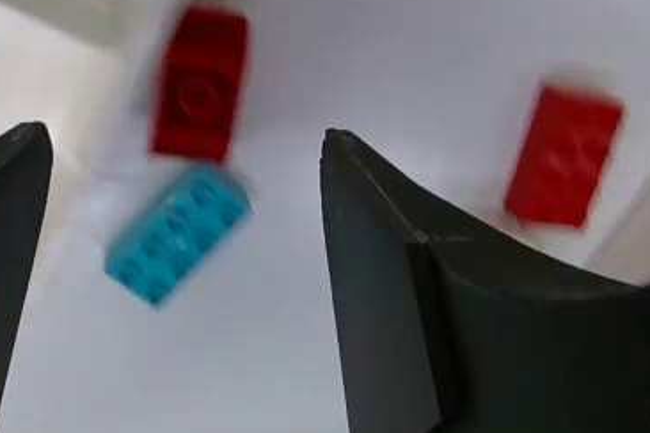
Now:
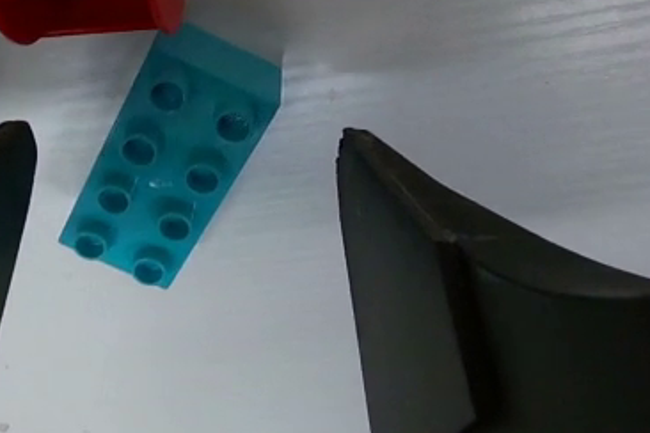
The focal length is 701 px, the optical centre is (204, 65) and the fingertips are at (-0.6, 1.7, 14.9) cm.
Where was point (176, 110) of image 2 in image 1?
[200, 206]
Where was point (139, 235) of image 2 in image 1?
[157, 274]
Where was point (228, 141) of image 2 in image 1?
[223, 227]
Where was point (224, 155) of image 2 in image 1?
[216, 235]
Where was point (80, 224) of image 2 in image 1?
[124, 262]
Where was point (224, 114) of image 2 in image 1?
[223, 212]
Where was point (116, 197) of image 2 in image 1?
[152, 249]
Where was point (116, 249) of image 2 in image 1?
[141, 281]
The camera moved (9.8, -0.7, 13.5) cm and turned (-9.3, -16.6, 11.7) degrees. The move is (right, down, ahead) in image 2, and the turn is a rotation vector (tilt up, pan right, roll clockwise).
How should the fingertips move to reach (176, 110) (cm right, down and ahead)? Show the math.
In image 1: (200, 206)
Lens distortion: small
Without the rotation = (200, 206) rotated by (9.3, 16.6, -11.7) degrees = (424, 71)
Shift in x = 424 − 176 = 248 px
Pixels from centre = 424 − 204 = 220 px
Depth = (focal length × move right − pixels from centre × move ahead) / shift = (701 × 9.8 − 220 × 13.5) / 248 = (6869.8 − 2970) / 248 = 3899.8 / 248 = 15.7 cm
Right of the camera = (x − centre x) × depth / focal length = (176 − 204) × 15.7 / 701 = -0.6 cm
Down from the camera = (y − centre y) × depth / focal length = (110 − 65) × 15.7 / 701 = 1.0 cm
From the fingertips = (right, down, depth) − fingertips = (-0.6, 1.0, 15.7) − (-0.6, 1.7, 14.9) = (0.0, -0.7, 0.8) cm
Is that point where the fingertips would close? maybe
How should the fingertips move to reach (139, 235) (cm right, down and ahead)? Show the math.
In image 1: (157, 274)
Lens distortion: small
Without the rotation = (157, 274) rotated by (9.3, 16.6, -11.7) degrees = (392, 144)
Shift in x = 392 − 139 = 253 px
Pixels from centre = 392 − 204 = 188 px
Depth = (focal length × move right − pixels from centre × move ahead) / shift = (701 × 9.8 − 188 × 13.5) / 253 = (6869.8 − 2538) / 253 = 4331.8 / 253 = 17.1 cm
Right of the camera = (x − centre x) × depth / focal length = (139 − 204) × 17.1 / 701 = -1.6 cm
Down from the camera = (y − centre y) × depth / focal length = (235 − 65) × 17.1 / 701 = 4.1 cm
From the fingertips = (right, down, depth) − fingertips = (-1.6, 4.1, 17.1) − (-0.6, 1.7, 14.9) = (-1.0, 2.4, 2.2) cm
Is that point where the fingertips would close? no
